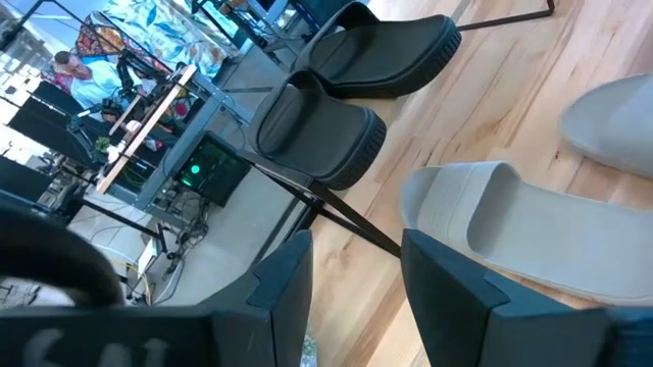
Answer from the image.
point-to-point distance point (x=200, y=109)–point (x=260, y=177) (meters) = 0.83
point (x=182, y=297)/point (x=509, y=179) closer to camera = point (x=509, y=179)
nearer item, point (x=595, y=85) vs point (x=260, y=177) = point (x=595, y=85)
point (x=182, y=297) → point (x=628, y=194) length (meters) = 2.73
nearer item, point (x=240, y=186) vs point (x=628, y=194) = point (x=628, y=194)
camera-to-point (x=200, y=109) distance (meters) = 2.83
